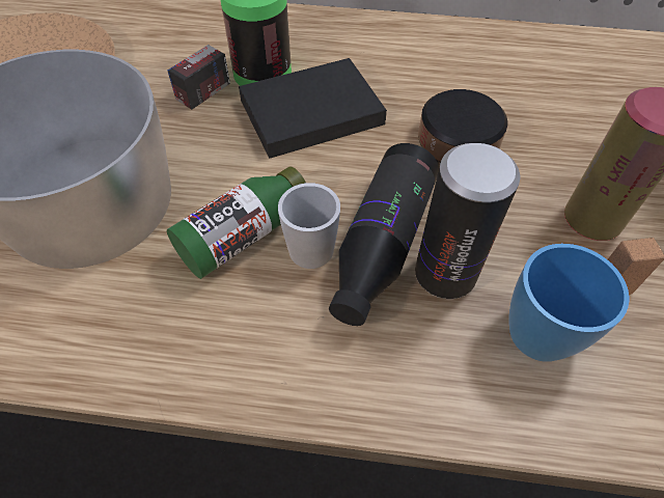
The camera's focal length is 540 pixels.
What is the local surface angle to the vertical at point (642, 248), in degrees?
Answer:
90
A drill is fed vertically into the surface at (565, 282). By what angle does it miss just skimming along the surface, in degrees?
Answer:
8
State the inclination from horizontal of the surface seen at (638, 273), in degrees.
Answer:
90
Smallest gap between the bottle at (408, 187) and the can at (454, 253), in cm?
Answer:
0.7
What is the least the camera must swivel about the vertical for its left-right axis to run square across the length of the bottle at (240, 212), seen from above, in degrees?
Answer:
47
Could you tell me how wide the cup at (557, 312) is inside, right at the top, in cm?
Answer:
6.4
